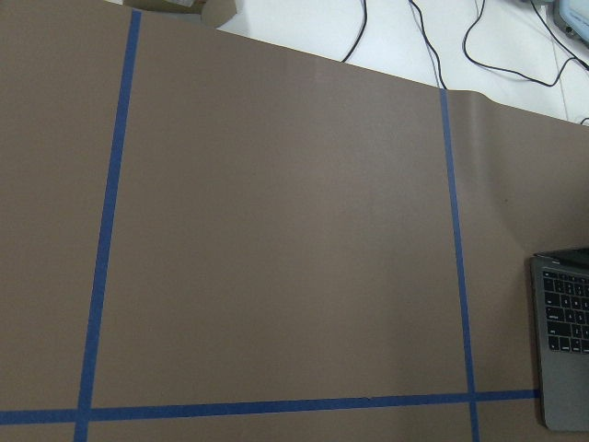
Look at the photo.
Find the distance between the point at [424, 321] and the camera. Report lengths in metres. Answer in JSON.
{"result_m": 0.488}
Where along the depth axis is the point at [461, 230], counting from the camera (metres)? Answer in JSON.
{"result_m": 0.541}
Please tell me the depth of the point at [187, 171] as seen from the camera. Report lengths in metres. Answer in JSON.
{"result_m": 0.433}
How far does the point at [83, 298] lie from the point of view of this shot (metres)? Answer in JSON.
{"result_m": 0.372}
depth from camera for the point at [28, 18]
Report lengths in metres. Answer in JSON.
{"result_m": 0.414}
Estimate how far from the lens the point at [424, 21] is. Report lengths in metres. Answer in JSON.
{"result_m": 0.781}
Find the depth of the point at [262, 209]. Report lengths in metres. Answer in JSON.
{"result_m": 0.452}
